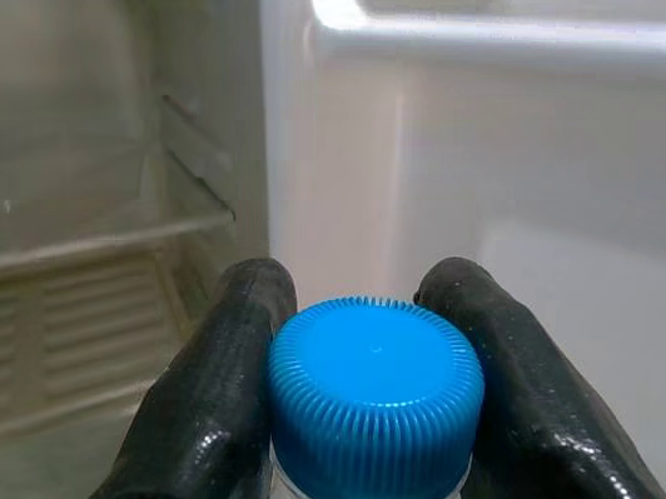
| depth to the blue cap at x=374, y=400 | 6.2 centimeters |
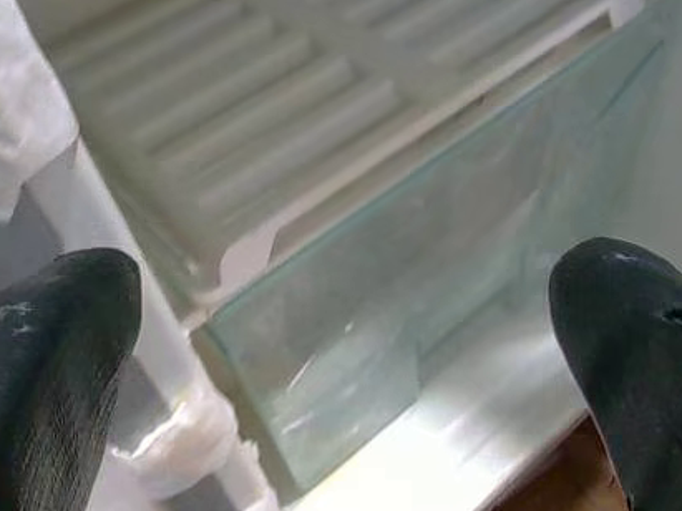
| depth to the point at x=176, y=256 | 29.3 centimeters |
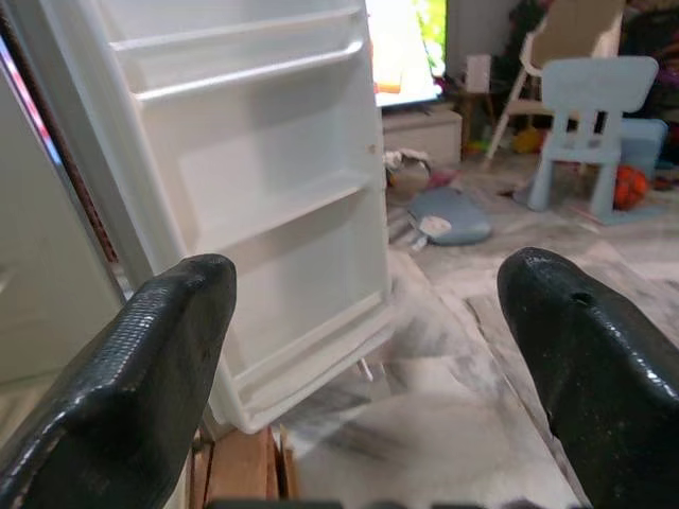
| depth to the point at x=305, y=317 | 83.8 centimeters |
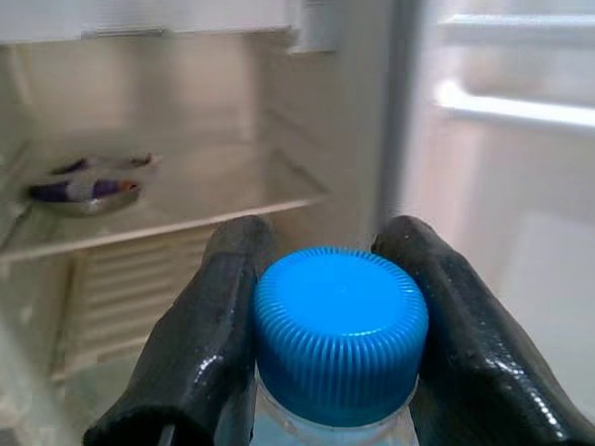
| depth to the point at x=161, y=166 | 63.8 centimeters |
